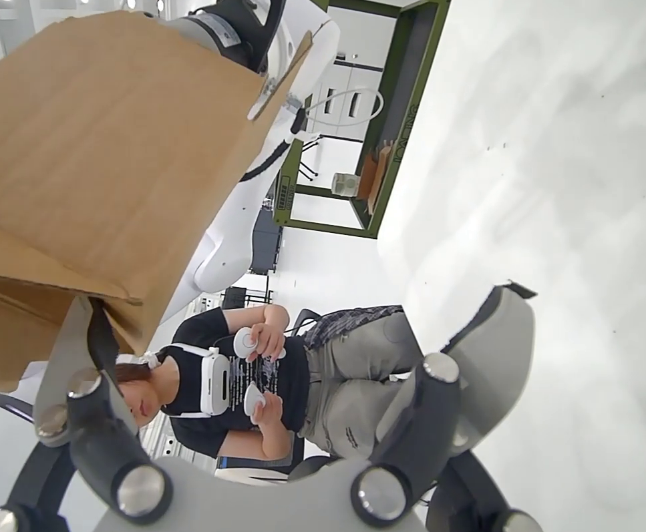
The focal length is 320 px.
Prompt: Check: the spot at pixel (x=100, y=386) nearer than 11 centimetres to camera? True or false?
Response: True

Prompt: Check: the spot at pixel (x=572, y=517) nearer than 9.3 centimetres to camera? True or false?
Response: False

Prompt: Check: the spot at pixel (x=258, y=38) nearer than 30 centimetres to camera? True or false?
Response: True

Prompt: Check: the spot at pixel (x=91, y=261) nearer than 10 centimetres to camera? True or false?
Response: True

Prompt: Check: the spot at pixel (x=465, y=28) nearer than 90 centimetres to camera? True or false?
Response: True

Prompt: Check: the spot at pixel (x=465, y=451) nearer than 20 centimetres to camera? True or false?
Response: True

